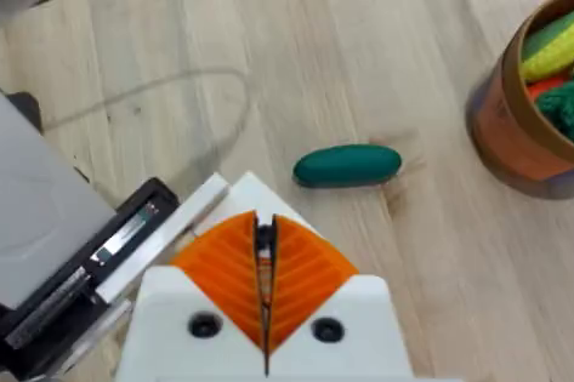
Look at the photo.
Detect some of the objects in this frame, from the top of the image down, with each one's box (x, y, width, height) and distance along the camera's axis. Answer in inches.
1. red toy vegetable: [528, 76, 40, 26], 14.4 in
2. green toy vegetable: [294, 144, 108, 44], 14.7 in

